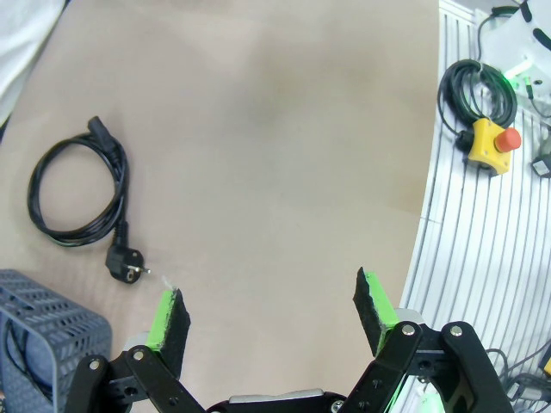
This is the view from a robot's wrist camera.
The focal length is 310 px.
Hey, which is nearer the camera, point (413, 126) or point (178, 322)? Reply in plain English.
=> Point (178, 322), by the look of it.
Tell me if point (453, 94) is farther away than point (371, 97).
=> Yes.
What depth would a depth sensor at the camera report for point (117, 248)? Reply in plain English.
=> It's about 30.1 cm away.
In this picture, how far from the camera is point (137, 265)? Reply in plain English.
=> Roughly 30.6 cm from the viewpoint.
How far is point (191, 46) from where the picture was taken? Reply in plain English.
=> I'd say 35.0 cm.
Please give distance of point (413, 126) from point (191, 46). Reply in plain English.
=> Roughly 29.3 cm.
